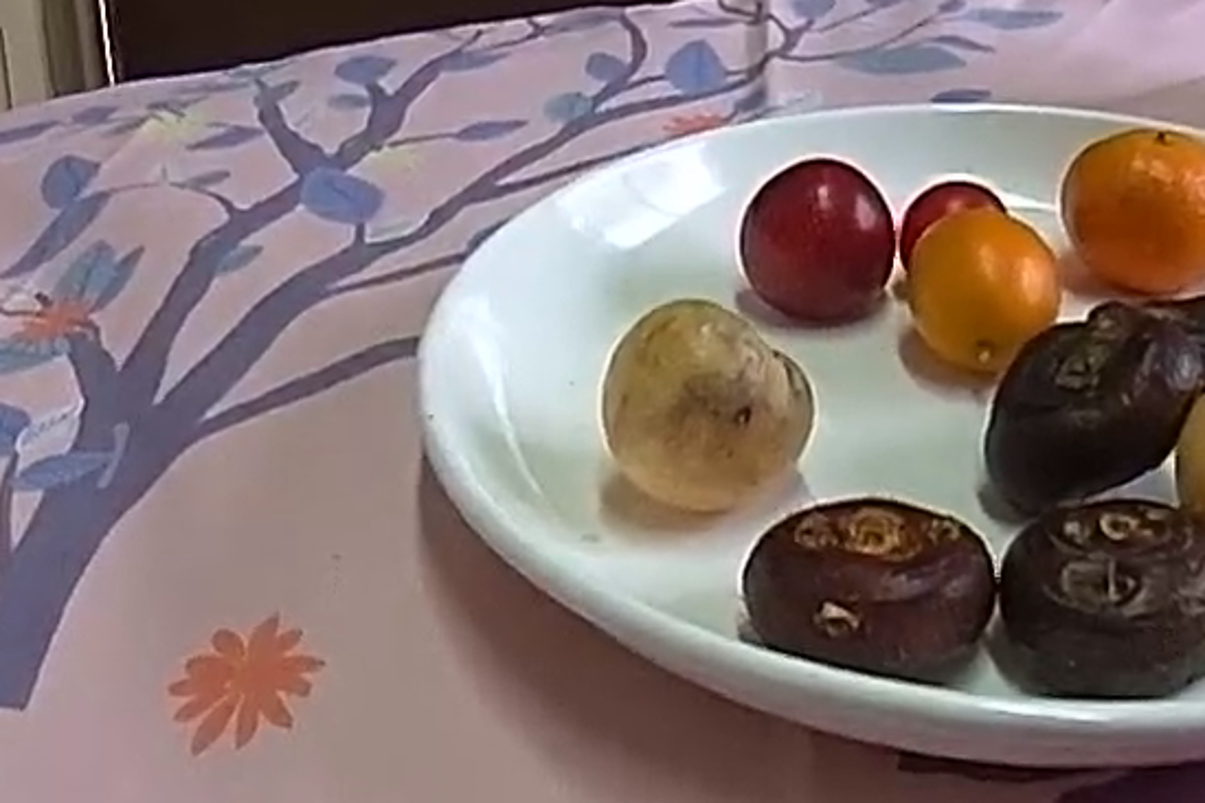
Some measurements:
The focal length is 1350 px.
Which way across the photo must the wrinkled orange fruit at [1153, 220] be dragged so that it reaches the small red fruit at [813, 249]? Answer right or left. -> left
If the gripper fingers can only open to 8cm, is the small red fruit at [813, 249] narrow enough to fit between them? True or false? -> True
